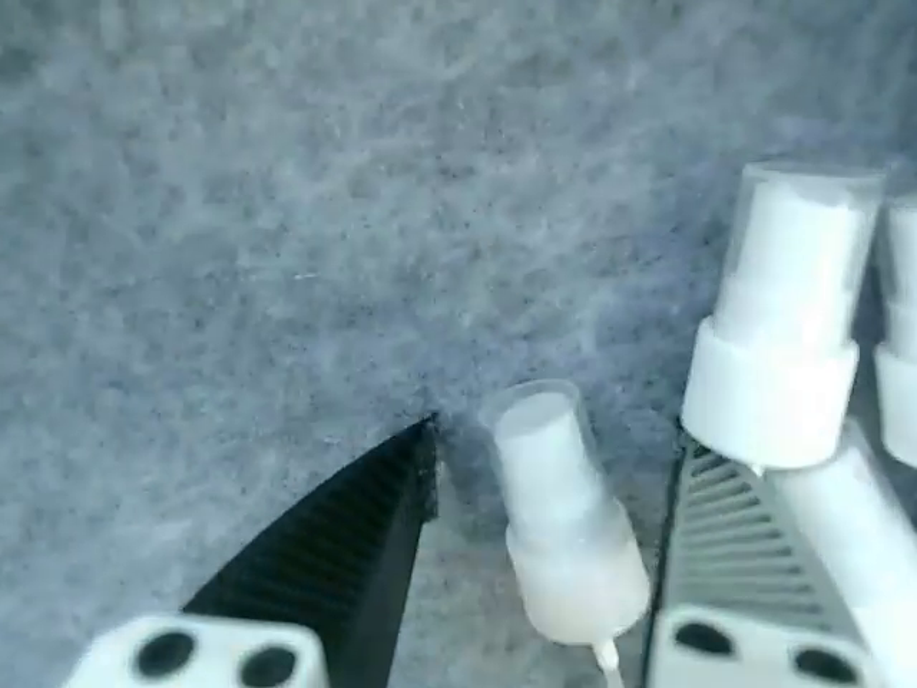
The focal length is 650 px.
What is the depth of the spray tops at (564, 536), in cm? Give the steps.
Actual size ≈ 2.1 cm
Edge pixels: (509, 553), (629, 518)
Size in pixels = sqrt((629 - 509)^2 + (553 - 518)^2) = 125 px
Depth = focal length * actual size / size in pixels = 650 * 2.1 / 125 = 10.9 cm
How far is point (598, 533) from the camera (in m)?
0.10
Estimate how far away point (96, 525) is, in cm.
12.7
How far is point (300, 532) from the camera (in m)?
0.10
